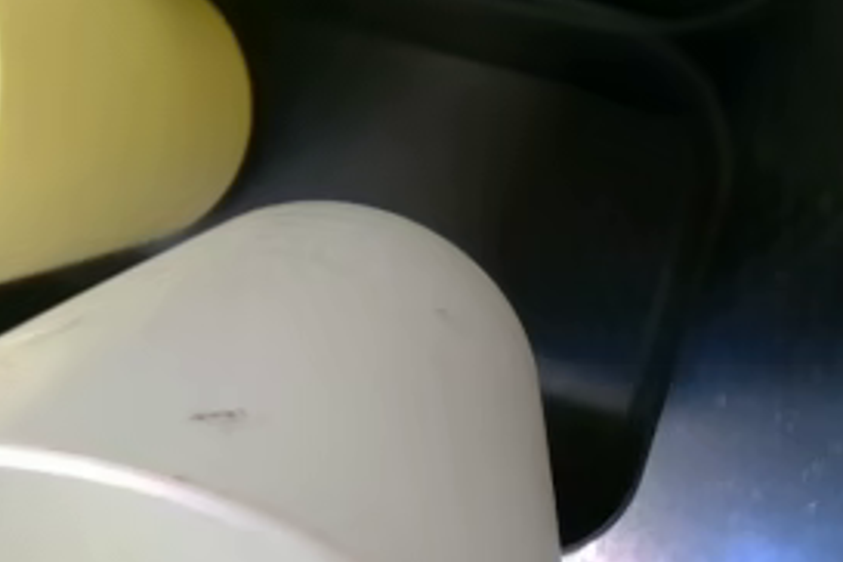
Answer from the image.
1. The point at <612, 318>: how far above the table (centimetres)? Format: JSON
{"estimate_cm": 0.0}
